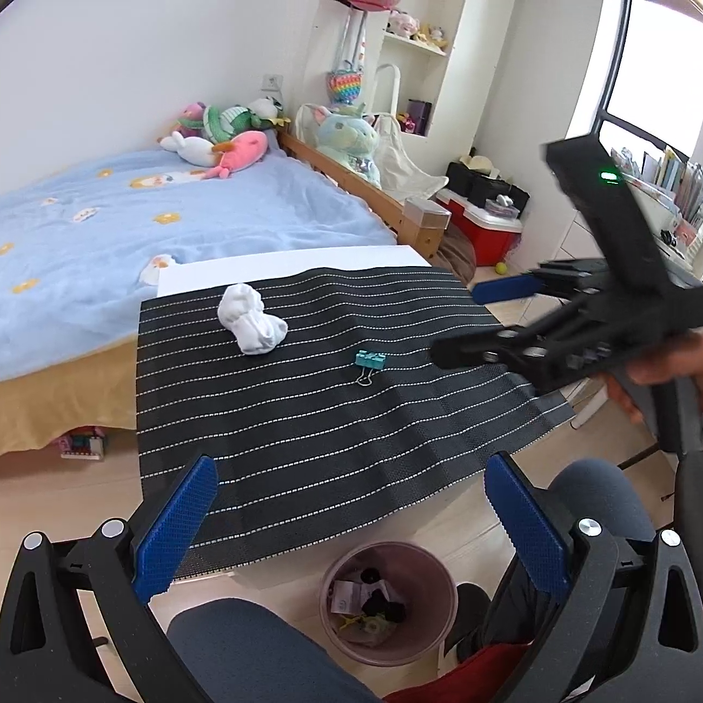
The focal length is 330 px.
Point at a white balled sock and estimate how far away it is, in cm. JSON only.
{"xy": [251, 319], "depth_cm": 28.6}
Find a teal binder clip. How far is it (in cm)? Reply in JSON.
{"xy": [367, 364], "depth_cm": 30.3}
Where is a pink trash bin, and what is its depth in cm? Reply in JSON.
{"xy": [388, 603], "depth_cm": 51.6}
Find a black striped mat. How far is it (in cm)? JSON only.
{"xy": [320, 411], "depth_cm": 27.1}
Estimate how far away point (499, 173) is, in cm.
151.0
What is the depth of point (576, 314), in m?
0.131
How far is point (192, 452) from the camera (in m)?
0.224
